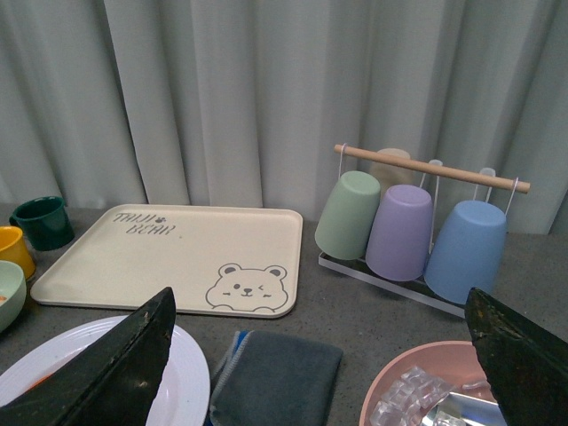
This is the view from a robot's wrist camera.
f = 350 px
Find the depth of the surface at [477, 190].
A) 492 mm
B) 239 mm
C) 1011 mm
A
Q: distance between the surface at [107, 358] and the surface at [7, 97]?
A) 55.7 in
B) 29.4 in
B
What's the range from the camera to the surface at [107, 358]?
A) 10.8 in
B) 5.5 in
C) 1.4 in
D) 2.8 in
D
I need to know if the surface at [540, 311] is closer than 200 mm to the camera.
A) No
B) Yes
A
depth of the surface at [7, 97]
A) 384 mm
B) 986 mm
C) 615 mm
C
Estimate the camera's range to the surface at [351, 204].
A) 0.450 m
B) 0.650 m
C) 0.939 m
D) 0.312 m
A
